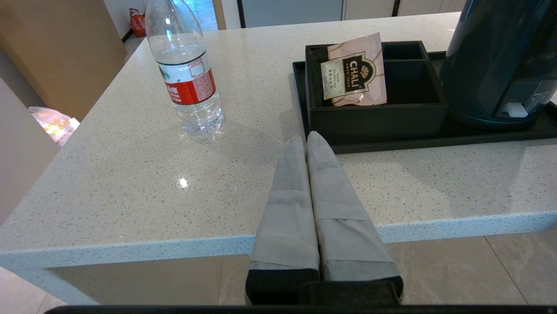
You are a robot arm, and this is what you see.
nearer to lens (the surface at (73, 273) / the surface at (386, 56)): The surface at (73, 273).
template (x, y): No template in this image.
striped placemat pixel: No striped placemat in view.
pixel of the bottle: (186, 70)
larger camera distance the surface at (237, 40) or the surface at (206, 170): The surface at (237, 40).
